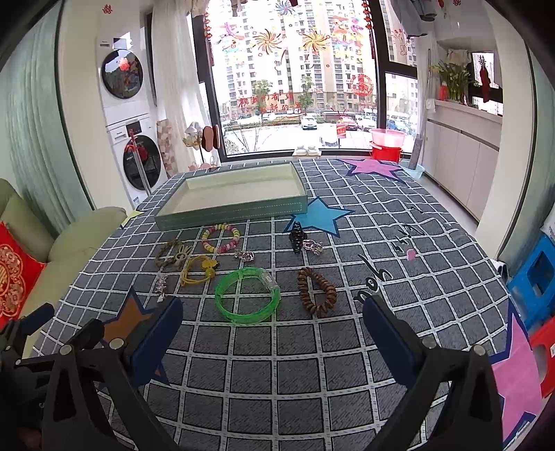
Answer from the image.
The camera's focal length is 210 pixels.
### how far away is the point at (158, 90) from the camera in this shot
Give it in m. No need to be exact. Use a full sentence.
The distance from the camera to the point at (158, 90) is 1.6m.

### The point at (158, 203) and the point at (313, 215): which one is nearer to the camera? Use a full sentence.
Comparing the point at (158, 203) and the point at (313, 215), the smaller distance from the camera belongs to the point at (313, 215).

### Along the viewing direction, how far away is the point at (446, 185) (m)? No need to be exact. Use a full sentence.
Looking through the camera, the point at (446, 185) is about 1.4m away.

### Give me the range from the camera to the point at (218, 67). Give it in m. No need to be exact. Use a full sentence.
The distance from the camera to the point at (218, 67) is 1.6m.

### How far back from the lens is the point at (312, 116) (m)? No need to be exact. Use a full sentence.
From the viewpoint of this photo, the point at (312, 116) is 1.9m away.

